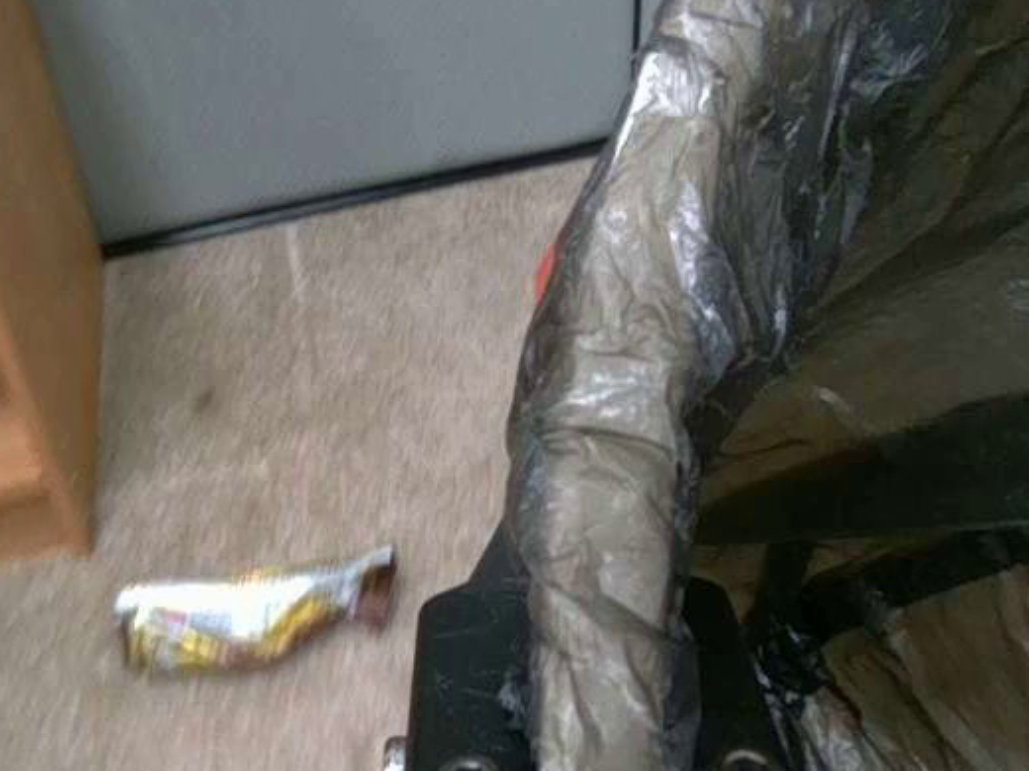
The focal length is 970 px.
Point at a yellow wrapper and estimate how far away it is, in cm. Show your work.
Position in the image: (248, 611)
Edge pixels: (121, 638), (391, 597)
Size in the image = √((391 − 121)² + (638 − 597)²) = 273 px
Physical size ≈ 20.5 cm
Depth = focal length × physical size ÷ size in the image = 970 × 20.5 ÷ 273 = 72.8 cm
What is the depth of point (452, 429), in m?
0.855
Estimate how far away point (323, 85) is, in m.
0.968
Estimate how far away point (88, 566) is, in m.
0.797
